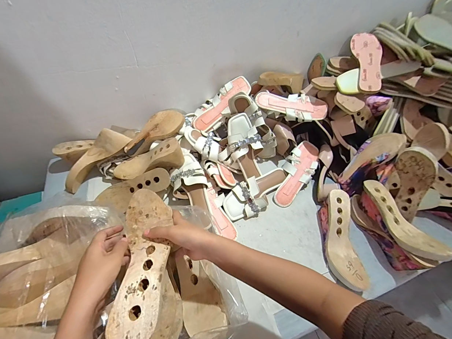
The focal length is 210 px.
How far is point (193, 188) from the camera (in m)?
0.567
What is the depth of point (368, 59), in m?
0.633
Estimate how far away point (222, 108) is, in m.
0.679
